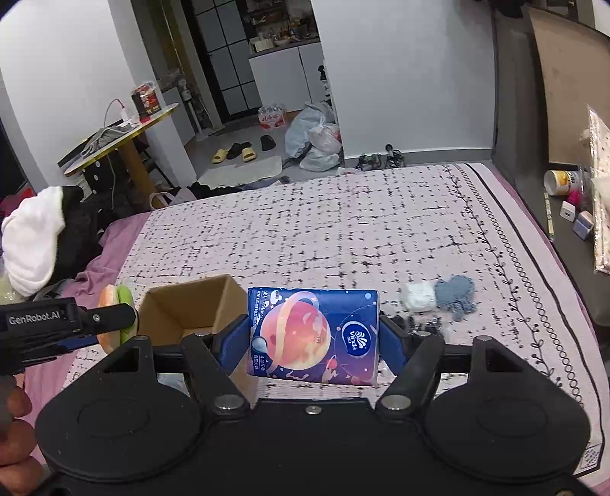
- the depth at the surface at (365,108)?
- around 1.351 metres
- Can you tell if the surface at (387,151) is closer to the camera than the surface at (288,194)?
- no
- I need to know which of the surface at (185,229) and the surface at (487,108) is farther from the camera.
- the surface at (487,108)
- Estimate the camera's range to the surface at (421,80).
- around 1.190 metres
- Find the depth of the surface at (276,324).
- around 0.122 metres
